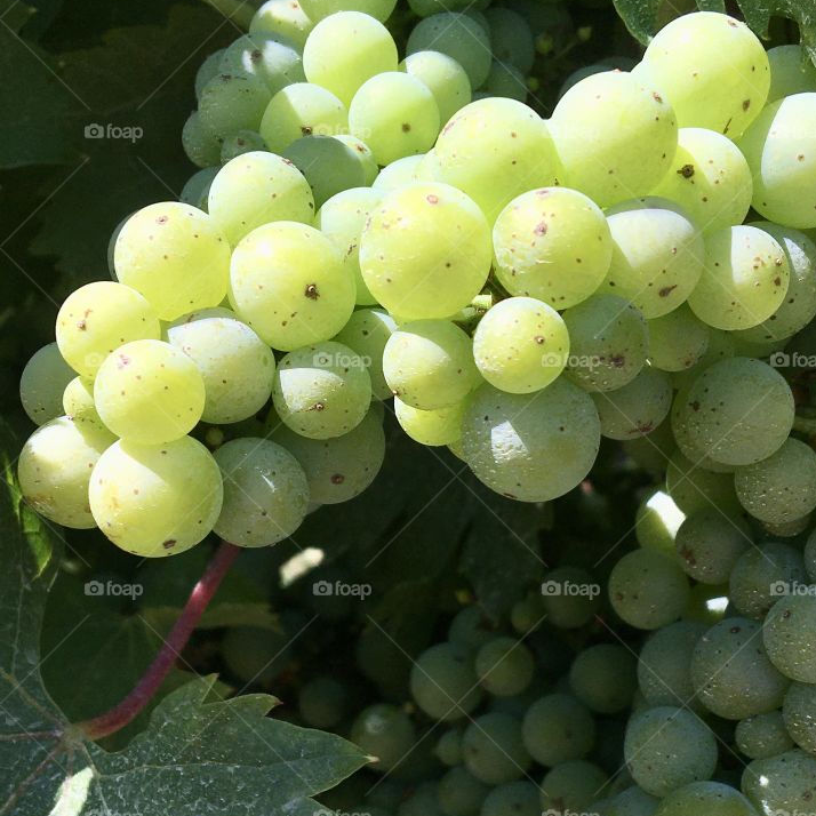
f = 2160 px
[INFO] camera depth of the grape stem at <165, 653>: 27 cm
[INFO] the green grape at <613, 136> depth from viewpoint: 22 cm
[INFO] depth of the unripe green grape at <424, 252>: 22 cm
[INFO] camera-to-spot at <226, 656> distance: 33 cm
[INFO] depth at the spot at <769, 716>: 25 cm
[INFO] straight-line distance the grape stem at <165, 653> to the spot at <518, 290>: 8 cm
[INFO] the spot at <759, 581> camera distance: 25 cm
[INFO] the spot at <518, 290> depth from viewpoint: 22 cm
